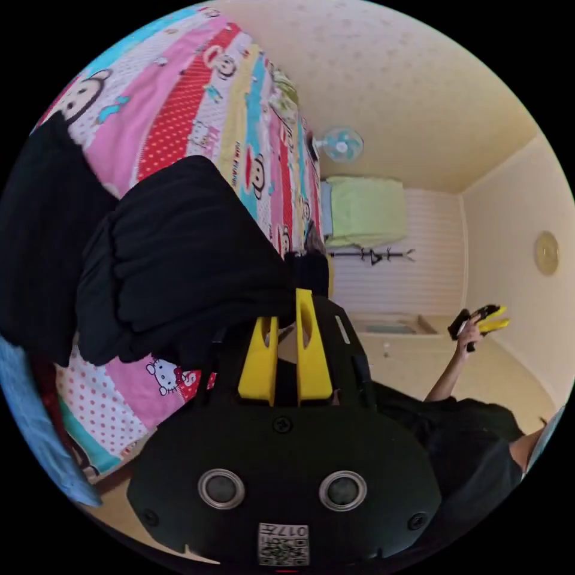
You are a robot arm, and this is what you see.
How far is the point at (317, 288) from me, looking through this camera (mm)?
821mm.

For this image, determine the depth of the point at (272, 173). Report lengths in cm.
63.5cm.

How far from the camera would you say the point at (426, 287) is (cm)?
217.1cm.

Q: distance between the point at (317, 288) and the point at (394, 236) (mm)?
1874mm.

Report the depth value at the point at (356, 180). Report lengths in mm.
1888mm.

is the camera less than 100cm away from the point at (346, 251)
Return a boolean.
False

